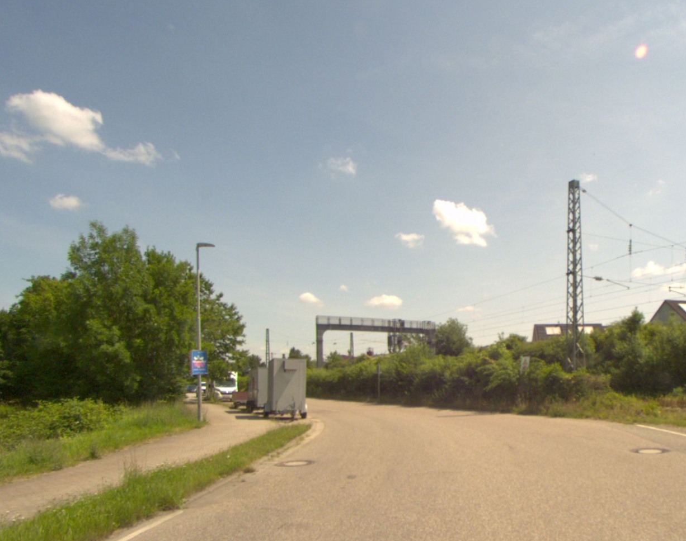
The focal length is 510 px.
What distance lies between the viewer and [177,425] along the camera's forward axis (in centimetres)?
1850

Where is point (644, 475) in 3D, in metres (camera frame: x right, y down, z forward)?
(4.90, 3.23, 7.08)

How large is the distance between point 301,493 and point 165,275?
23.9 m

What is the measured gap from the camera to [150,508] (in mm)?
6605

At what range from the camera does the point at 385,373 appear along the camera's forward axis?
1388 inches

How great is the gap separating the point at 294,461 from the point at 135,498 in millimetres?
4629

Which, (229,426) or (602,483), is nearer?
(602,483)

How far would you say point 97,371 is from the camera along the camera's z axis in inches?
1084

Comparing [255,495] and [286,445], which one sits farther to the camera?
[286,445]

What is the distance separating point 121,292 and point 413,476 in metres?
22.6

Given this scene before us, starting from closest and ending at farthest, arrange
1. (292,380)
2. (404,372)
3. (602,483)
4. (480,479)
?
(602,483) → (480,479) → (292,380) → (404,372)

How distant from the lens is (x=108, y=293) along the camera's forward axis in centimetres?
2854

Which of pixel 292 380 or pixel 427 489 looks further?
pixel 292 380

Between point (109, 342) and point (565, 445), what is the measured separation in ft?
75.6

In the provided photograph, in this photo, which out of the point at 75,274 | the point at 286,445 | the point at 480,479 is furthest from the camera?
the point at 75,274

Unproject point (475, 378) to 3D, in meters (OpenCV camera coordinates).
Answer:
(6.86, 5.38, 25.17)

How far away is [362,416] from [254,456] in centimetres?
1329

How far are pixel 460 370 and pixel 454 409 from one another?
10.9ft

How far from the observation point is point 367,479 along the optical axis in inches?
334

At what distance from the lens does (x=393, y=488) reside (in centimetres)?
769

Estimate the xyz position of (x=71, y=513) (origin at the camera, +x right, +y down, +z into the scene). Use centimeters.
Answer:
(-331, 303, 663)

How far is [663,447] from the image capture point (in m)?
9.63

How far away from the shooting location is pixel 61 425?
19.3 m
